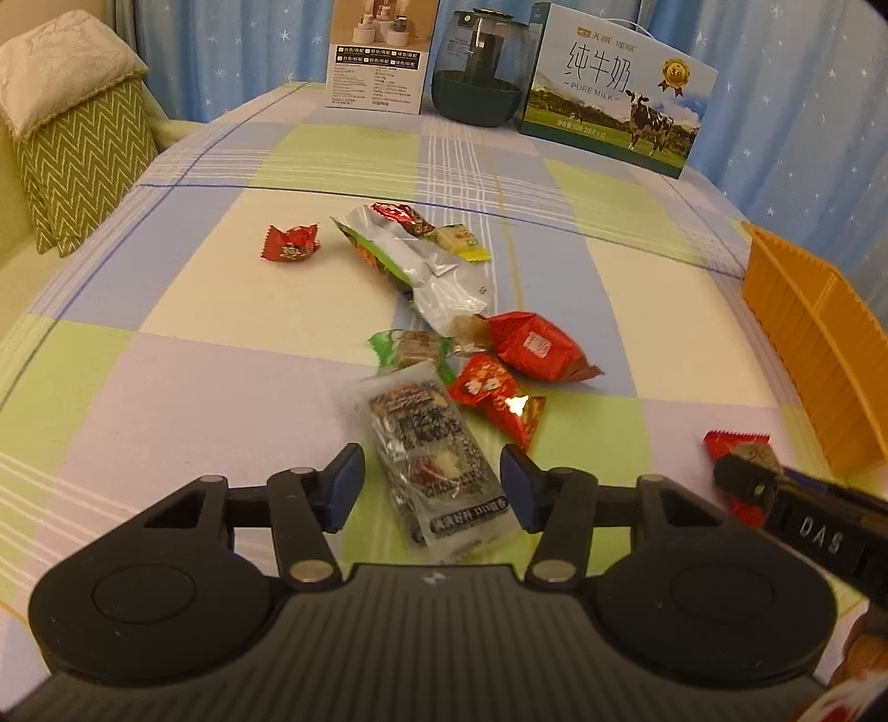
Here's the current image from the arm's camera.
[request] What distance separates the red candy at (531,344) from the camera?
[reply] 19.7 centimeters.
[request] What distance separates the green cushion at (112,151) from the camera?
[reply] 70.0 centimeters.
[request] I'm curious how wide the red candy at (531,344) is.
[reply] Just about 2.8 centimeters.
